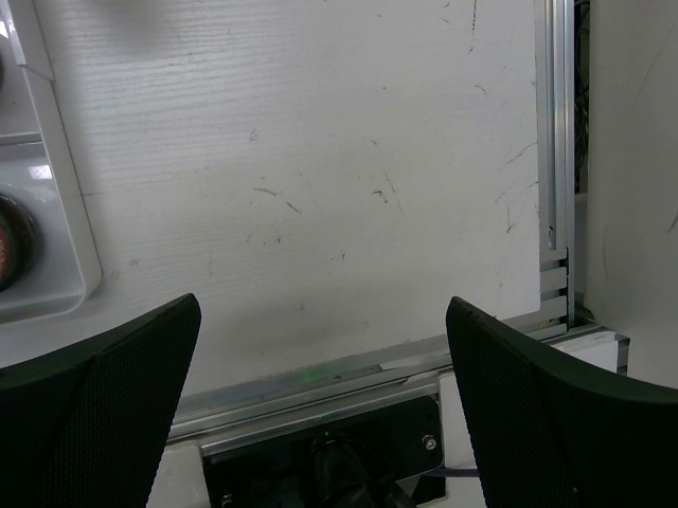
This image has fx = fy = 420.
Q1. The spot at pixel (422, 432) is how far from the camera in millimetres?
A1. 366 mm

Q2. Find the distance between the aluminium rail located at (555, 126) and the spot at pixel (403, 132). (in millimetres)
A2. 161 mm

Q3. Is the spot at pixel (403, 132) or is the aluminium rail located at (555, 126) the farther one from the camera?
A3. the aluminium rail located at (555, 126)

